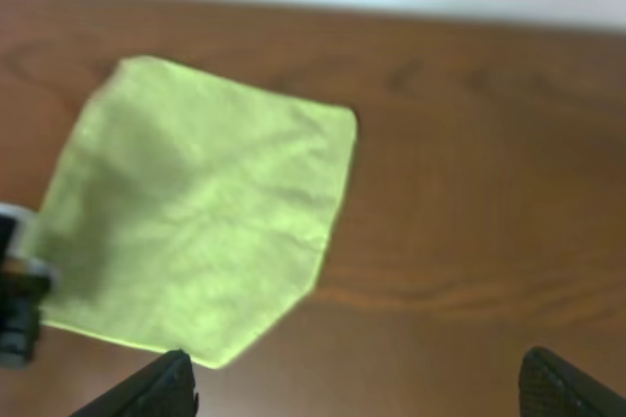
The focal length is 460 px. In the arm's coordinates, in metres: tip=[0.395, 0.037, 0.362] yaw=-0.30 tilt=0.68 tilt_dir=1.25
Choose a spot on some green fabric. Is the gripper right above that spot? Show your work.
Green fabric: pixel (180, 226)
Where the gripper would land: (347, 344)
Offset right in the image ≈ -0.177 m
Offset up in the image ≈ 0.118 m
Image right, in the arm's axes = (cos(yaw), sin(yaw)) = (cos(-0.30), sin(-0.30)) = (0.955, -0.296)
Image up, in the arm's axes = (-sin(yaw), cos(yaw)) = (0.296, 0.955)
Move = offset right · image right + offset up · image up = -0.177 · (0.955, -0.296) + 0.118 · (0.296, 0.955) = (-0.134, 0.165) m
Target = tip + move = (0.395, 0.037) + (-0.134, 0.165) = (0.261, 0.202) m
Distance to move = √((-0.134)² + 0.165²) = 0.213 m
Lined up (within 0.02 m)? 0.213 ≥ 0.02, so no
